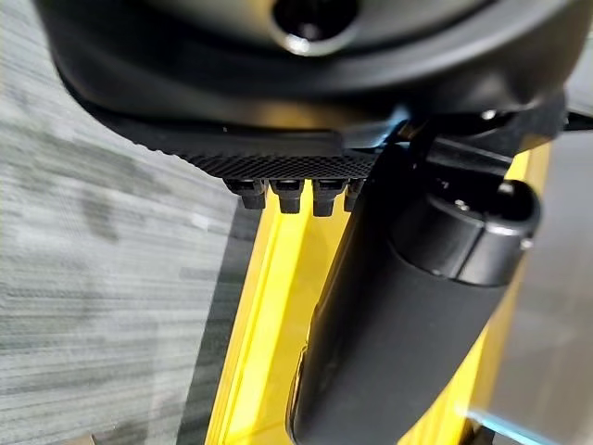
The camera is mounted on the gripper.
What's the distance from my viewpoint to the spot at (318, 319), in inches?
3.2 inches
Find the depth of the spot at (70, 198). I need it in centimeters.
49.9 centimeters
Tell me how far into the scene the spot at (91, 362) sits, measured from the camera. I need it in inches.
21.8 inches
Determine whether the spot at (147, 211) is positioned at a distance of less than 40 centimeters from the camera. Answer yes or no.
no
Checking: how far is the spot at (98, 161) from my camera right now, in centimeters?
52.2 centimeters
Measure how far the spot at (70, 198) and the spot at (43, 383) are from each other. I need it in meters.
0.340 meters
